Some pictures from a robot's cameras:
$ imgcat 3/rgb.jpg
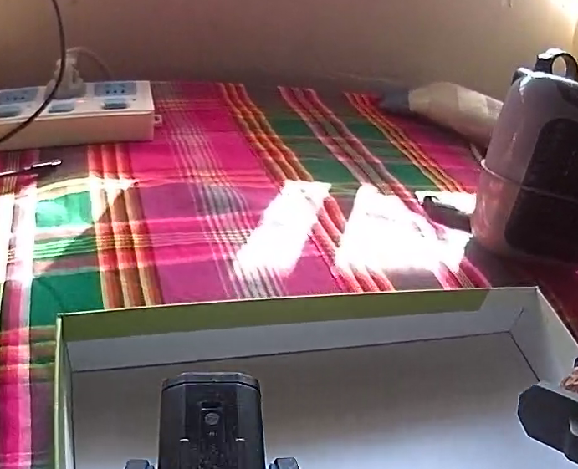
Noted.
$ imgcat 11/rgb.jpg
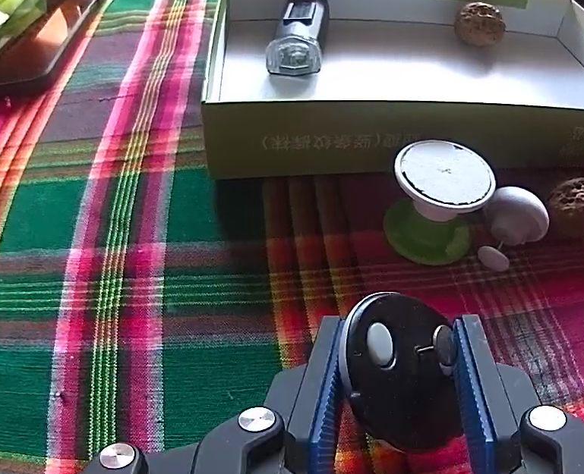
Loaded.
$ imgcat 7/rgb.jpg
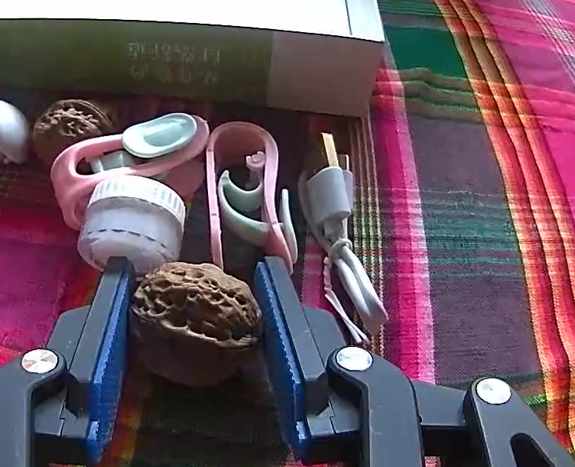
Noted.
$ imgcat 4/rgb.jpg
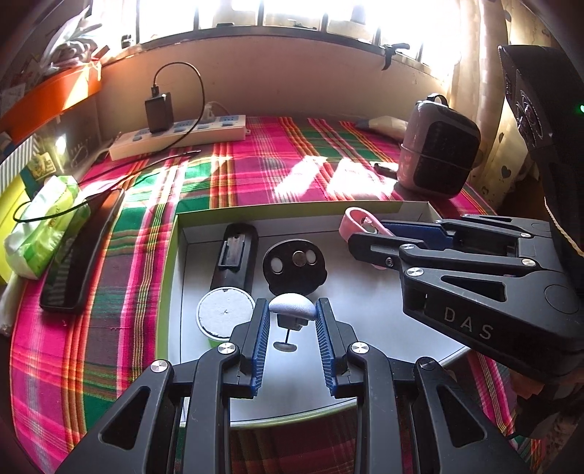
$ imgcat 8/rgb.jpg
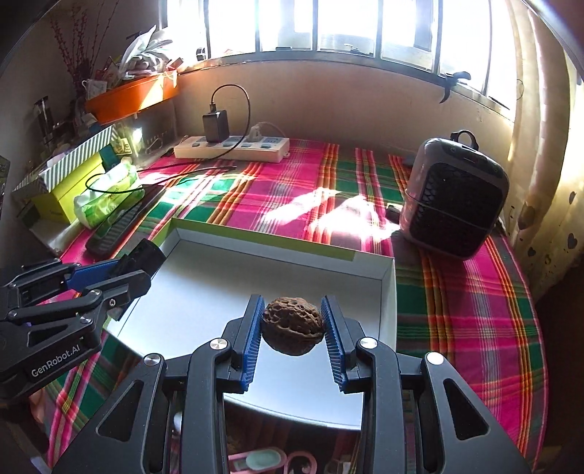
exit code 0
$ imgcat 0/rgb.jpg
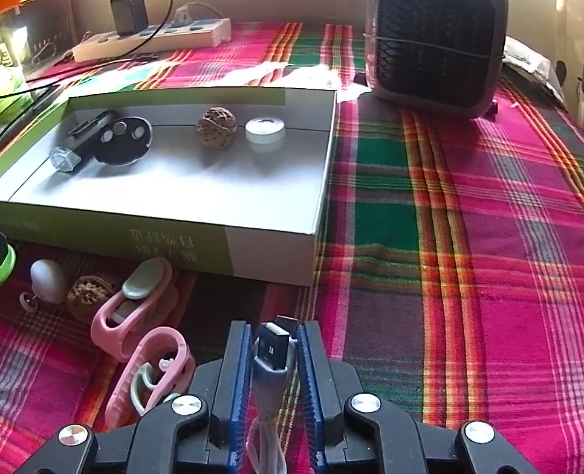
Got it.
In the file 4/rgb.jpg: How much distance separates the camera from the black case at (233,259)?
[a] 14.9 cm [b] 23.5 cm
[a] 14.9 cm
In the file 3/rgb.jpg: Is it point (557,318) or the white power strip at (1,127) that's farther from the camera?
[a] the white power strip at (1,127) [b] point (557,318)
[a] the white power strip at (1,127)
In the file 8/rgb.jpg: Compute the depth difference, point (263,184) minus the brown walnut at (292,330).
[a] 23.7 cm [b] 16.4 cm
[a] 23.7 cm
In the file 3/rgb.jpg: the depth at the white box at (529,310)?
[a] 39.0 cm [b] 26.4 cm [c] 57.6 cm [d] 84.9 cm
[b] 26.4 cm
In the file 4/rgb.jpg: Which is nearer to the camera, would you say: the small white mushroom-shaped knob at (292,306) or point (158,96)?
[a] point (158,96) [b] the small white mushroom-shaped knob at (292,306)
[b] the small white mushroom-shaped knob at (292,306)
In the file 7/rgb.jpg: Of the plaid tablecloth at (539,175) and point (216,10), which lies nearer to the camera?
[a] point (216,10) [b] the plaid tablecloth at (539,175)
[b] the plaid tablecloth at (539,175)
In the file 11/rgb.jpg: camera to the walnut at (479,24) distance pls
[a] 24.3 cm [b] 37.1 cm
[a] 24.3 cm
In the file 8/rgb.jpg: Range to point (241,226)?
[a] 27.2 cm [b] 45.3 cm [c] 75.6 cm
[a] 27.2 cm
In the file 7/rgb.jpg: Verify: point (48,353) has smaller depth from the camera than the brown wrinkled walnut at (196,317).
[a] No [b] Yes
[b] Yes
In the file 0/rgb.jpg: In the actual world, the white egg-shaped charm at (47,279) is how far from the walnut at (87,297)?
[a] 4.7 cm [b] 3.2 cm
[b] 3.2 cm
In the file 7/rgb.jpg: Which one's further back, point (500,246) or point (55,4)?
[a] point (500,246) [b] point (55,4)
[b] point (55,4)
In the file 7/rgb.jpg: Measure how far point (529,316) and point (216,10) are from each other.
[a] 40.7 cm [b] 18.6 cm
[b] 18.6 cm
